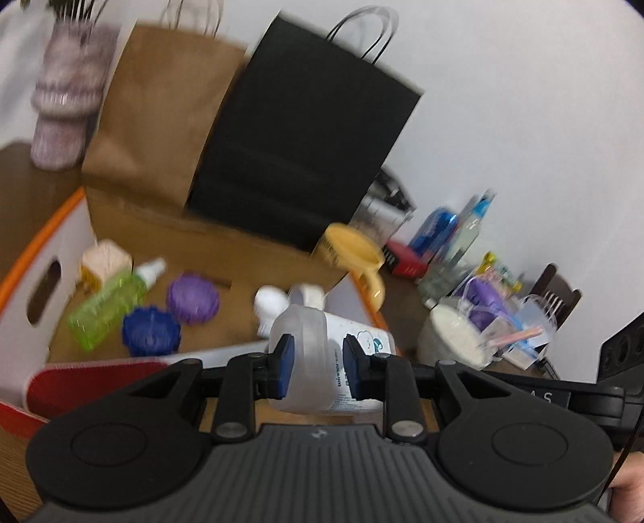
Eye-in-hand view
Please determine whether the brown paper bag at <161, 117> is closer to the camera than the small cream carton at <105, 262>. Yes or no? No
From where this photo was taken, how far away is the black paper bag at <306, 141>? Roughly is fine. Approximately 41 cm
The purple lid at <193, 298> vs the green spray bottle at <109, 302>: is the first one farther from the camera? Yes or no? Yes
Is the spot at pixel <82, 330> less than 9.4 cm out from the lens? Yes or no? No
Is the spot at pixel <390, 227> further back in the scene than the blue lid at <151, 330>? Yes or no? Yes
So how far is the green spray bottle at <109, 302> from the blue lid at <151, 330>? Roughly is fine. Approximately 5 cm
